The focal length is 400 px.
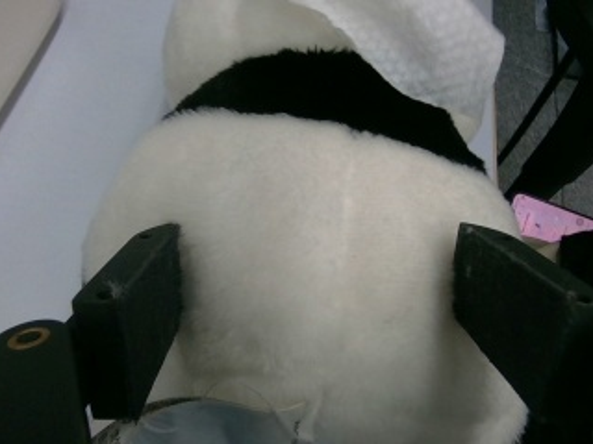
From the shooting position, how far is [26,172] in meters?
0.218

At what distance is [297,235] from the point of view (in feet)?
0.373

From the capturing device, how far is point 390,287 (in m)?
0.099

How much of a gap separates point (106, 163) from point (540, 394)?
22.4 centimetres

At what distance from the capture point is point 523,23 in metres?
1.237

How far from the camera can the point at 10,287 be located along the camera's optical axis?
0.646ft

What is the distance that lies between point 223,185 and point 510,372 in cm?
8.2

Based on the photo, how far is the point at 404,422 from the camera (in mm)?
97

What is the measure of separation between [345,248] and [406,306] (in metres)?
0.020

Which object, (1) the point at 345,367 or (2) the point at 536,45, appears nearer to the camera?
(1) the point at 345,367

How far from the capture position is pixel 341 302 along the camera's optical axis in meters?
0.098

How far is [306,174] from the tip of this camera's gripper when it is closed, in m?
0.024

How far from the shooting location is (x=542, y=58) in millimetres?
1194

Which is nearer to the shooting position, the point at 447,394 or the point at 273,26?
the point at 447,394

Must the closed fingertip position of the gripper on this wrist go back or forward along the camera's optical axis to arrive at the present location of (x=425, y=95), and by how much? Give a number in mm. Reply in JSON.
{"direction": "forward", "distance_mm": 33}

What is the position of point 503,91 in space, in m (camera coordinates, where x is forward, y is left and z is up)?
(1.144, -0.580, 0.367)

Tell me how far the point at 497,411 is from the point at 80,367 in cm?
9.3

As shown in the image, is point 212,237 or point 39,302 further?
point 39,302

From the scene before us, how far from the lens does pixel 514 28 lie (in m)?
1.226

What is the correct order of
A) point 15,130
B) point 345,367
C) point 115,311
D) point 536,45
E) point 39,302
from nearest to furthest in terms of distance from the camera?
point 115,311, point 345,367, point 39,302, point 15,130, point 536,45

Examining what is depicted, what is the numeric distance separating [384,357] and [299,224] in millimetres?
42

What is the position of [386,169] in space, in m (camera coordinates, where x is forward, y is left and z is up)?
(0.118, -0.026, 0.015)

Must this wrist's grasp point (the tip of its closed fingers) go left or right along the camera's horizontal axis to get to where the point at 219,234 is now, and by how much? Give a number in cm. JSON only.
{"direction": "left", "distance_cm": 2.6}

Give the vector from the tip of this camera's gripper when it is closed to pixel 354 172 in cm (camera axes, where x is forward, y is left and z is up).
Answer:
(0.1, -1.1, 2.1)

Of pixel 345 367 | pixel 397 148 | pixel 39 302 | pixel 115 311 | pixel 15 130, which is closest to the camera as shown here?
pixel 115 311

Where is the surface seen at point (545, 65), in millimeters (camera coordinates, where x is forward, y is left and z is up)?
(1187, -725, 456)

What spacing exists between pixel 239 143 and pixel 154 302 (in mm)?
70
